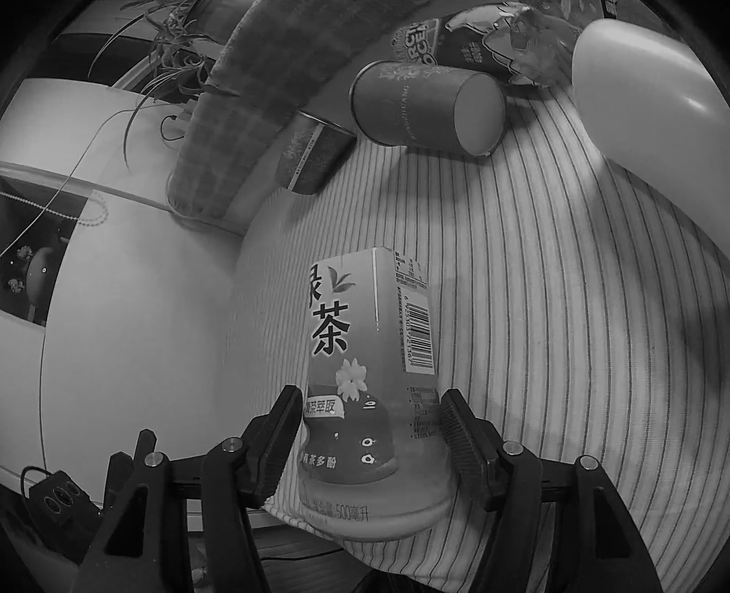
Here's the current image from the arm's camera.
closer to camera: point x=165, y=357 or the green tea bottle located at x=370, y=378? the green tea bottle located at x=370, y=378
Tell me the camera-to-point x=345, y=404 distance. 0.10m
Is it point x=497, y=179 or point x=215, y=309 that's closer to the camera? point x=497, y=179
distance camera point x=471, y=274 0.13m
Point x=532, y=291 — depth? 0.11m
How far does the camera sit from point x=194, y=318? 0.48m
